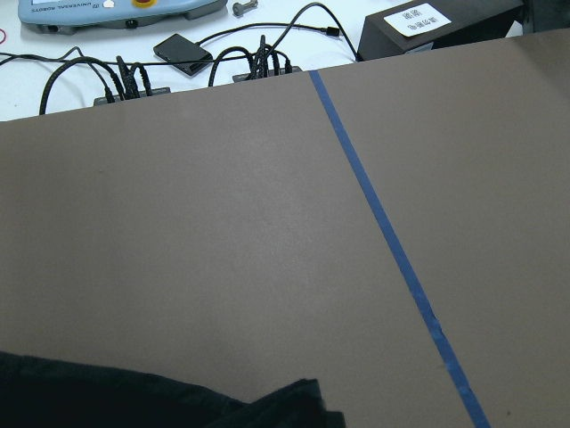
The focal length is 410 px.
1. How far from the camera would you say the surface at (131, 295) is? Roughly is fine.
293 millimetres
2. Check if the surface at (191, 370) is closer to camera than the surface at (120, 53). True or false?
true
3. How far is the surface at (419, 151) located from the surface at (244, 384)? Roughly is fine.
255 millimetres
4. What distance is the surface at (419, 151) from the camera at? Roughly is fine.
384 millimetres
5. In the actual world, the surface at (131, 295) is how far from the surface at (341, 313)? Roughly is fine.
151 millimetres
